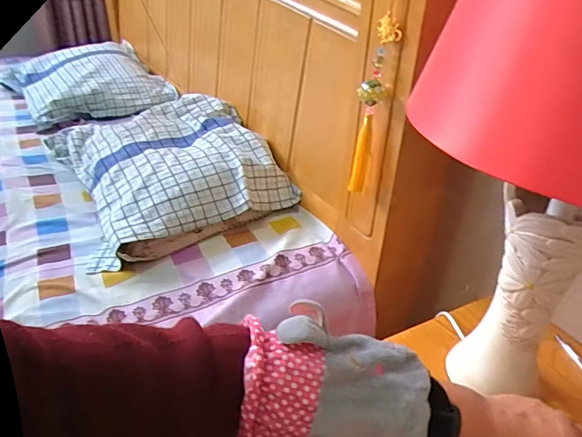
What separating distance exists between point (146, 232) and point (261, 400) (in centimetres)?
49.3

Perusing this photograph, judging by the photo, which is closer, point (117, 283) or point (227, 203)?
point (117, 283)

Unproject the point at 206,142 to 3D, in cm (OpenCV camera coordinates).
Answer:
(-17.2, -15.5, 93.0)

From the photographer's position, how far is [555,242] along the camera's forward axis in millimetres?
389

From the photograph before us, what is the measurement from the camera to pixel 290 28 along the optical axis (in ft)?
2.948

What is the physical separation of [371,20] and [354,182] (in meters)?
0.226

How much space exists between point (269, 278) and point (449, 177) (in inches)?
12.70

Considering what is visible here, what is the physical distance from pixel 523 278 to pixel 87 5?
200.8 centimetres

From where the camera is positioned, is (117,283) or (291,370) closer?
(291,370)

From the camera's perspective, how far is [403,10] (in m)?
0.565

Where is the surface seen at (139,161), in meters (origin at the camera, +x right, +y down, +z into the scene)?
(-0.297, -0.112, 0.891)

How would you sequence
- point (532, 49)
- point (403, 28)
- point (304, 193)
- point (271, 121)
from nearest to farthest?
point (532, 49) < point (403, 28) < point (304, 193) < point (271, 121)

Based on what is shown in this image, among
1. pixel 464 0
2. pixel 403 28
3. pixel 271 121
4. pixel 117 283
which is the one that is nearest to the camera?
pixel 464 0

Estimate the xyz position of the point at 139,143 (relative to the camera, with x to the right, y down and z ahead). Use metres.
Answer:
(-0.319, -0.159, 0.959)

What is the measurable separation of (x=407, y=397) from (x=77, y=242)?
0.690 metres

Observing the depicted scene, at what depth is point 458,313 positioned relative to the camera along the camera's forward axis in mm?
640

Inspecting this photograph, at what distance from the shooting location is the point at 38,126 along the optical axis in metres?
1.211

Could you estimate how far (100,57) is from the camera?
56.46 inches

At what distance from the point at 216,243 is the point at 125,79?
2.621 ft

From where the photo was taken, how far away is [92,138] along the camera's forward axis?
1.068 metres

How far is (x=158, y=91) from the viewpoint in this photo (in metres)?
1.356

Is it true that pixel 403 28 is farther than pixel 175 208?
No

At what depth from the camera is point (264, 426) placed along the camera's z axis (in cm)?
33.1
